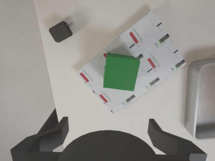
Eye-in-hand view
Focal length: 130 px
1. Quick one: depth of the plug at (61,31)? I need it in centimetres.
26.6 cm
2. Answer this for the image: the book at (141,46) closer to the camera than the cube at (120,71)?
no
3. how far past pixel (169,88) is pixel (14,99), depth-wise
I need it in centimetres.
82.2 cm
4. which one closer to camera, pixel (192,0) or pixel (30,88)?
pixel (192,0)
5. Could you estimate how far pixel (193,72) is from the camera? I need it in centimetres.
30.1 cm
